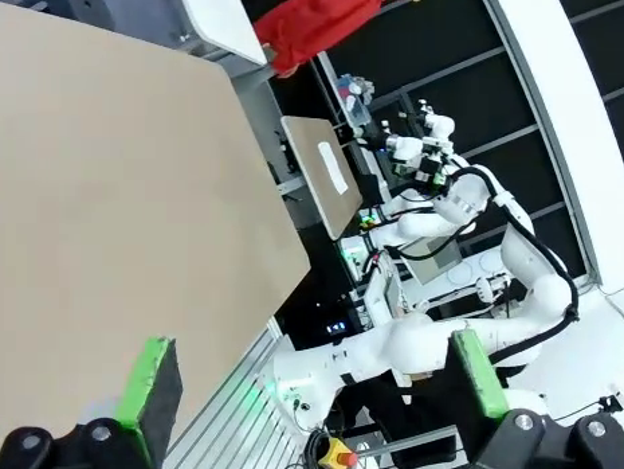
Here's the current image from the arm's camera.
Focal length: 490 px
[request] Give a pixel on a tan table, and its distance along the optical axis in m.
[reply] (48, 188), 0.5 m
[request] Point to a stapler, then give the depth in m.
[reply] The camera can't see the stapler from here.
